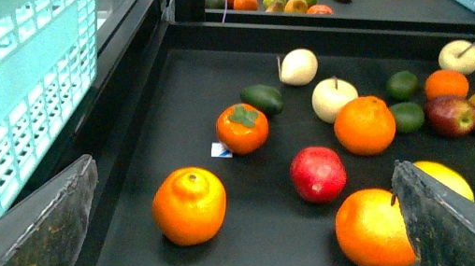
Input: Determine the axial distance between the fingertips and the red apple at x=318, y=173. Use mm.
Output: 316 mm
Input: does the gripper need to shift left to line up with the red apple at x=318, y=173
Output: No
